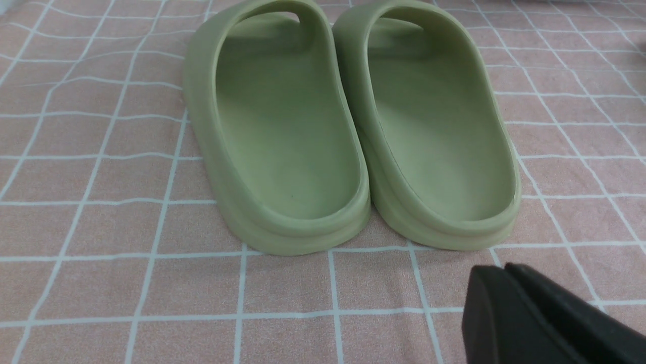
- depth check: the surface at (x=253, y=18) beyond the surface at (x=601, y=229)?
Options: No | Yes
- Yes
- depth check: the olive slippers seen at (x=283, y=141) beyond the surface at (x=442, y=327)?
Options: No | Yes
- Yes
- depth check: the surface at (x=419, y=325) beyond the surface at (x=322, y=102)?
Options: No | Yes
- No
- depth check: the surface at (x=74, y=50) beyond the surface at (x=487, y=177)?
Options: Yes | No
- Yes
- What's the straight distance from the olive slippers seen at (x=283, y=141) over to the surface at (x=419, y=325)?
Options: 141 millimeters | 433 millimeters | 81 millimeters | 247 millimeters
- 141 millimeters
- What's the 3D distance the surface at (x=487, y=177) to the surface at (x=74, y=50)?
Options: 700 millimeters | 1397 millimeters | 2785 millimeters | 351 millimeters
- 351 millimeters
